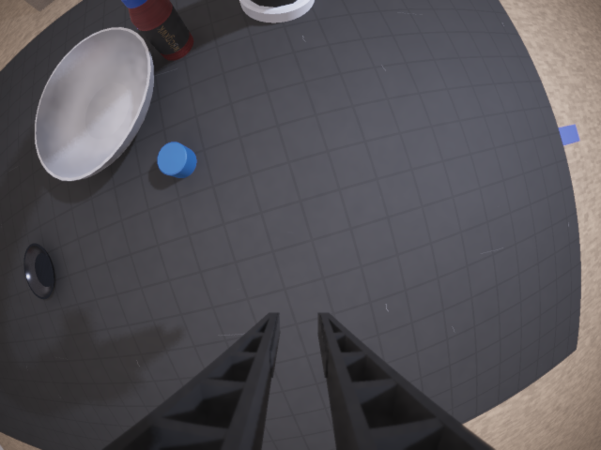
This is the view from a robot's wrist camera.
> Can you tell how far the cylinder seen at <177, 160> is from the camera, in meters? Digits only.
0.240
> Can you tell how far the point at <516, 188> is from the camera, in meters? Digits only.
0.267
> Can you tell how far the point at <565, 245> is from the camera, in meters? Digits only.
0.270
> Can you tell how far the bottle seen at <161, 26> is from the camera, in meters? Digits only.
0.199
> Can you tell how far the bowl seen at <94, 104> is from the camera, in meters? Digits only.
0.261
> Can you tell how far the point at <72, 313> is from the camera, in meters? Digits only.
0.277
